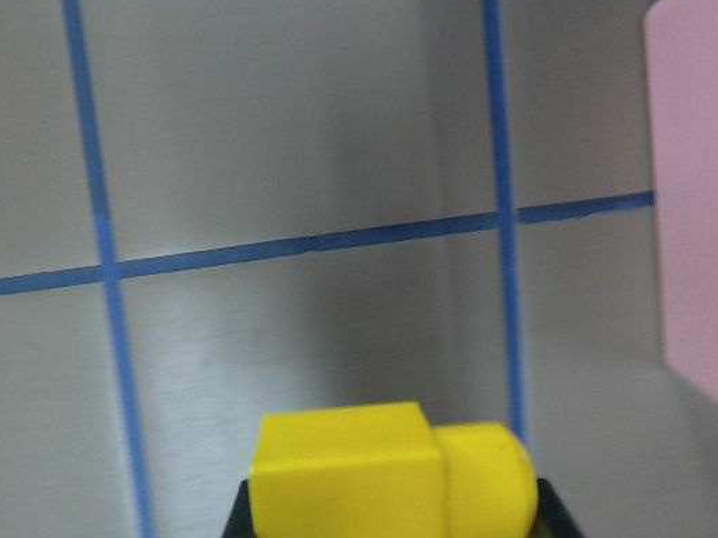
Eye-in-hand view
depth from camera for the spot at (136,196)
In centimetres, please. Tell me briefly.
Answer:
Roughly 37.9 centimeters from the viewpoint.
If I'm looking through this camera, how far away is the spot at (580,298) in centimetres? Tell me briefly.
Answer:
Around 40.4 centimeters.
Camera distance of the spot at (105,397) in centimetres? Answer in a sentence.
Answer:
The depth is 39.1 centimeters.
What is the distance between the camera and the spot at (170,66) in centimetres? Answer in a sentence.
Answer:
The spot at (170,66) sits about 37.2 centimeters away.
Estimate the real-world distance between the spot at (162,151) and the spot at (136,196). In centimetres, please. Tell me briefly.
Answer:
About 3.1 centimeters.
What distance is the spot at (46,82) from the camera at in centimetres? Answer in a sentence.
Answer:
The spot at (46,82) sits about 36.8 centimeters away.
